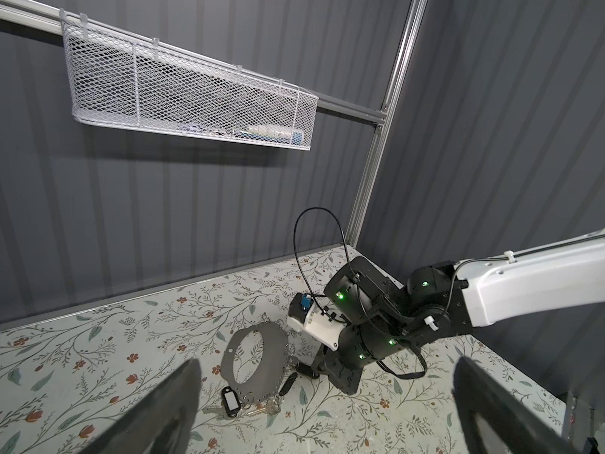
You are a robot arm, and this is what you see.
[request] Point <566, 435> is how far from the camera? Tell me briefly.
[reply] 46.0 cm or so.
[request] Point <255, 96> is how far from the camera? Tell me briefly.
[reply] 48.4 cm or so.
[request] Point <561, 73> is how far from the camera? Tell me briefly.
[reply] 50.6 cm or so.
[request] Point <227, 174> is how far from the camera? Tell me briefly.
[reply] 63.8 cm or so.
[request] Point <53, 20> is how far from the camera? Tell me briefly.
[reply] 38.0 cm or so.
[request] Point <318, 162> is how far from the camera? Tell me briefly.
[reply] 78.3 cm or so.
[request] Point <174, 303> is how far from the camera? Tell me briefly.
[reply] 59.1 cm from the camera.
